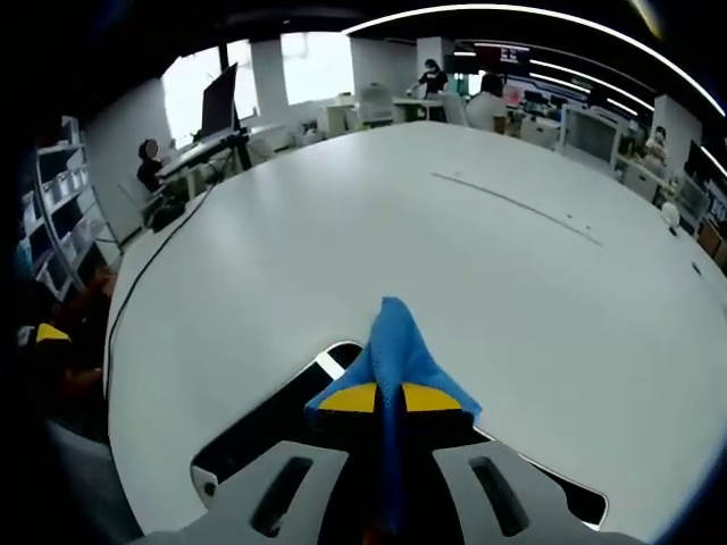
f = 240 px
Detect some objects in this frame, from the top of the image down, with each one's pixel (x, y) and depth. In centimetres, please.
1. white desk: [400, 102]; 274.0 cm
2. office chair: [452, 103]; 143.3 cm
3. office chair: [376, 107]; 266.2 cm

